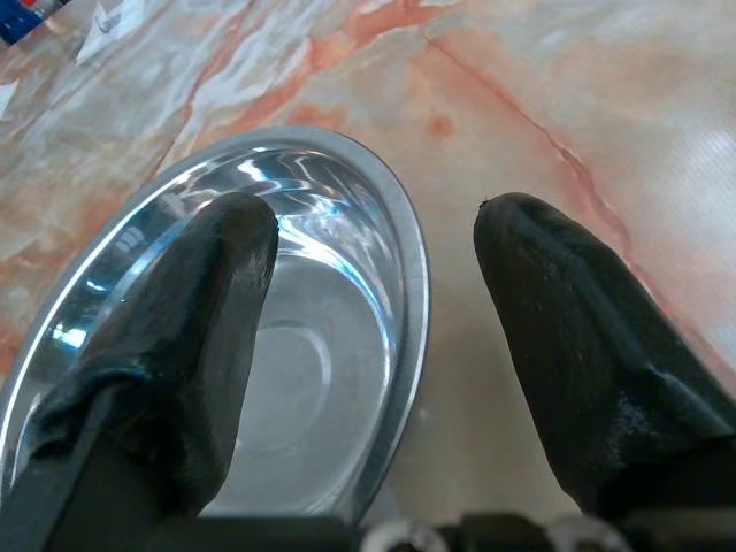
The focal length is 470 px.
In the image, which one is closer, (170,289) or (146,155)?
(170,289)

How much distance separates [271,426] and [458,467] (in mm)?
64

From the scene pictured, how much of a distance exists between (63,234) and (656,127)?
11.47 inches

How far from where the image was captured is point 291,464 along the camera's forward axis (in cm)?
12.9

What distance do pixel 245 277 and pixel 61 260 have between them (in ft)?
0.750

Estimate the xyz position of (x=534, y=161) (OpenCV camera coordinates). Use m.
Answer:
(0.052, -0.034, 0.147)

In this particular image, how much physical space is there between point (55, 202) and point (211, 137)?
0.411 ft

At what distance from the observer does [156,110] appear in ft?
0.989

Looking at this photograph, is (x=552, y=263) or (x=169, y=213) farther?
(x=169, y=213)

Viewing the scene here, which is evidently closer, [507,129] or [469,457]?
[469,457]

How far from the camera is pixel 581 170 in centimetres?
13.8

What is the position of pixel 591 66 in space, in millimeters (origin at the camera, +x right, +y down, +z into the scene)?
(76, -69, 157)

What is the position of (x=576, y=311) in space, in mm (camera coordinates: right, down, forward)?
(28, 5, 63)

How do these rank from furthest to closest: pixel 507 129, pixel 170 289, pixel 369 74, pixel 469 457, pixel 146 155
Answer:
1. pixel 146 155
2. pixel 369 74
3. pixel 507 129
4. pixel 469 457
5. pixel 170 289

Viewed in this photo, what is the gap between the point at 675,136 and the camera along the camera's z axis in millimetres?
131

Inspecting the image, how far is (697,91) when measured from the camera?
0.445 feet

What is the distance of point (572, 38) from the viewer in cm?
16.8

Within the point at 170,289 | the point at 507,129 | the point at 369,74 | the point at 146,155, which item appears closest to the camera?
the point at 170,289

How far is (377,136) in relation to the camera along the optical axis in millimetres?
186

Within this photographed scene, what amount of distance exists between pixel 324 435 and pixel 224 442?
0.216ft

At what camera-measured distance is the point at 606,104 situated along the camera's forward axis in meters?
0.147

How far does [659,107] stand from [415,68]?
9.8cm

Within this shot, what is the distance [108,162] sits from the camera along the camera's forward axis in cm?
29.2
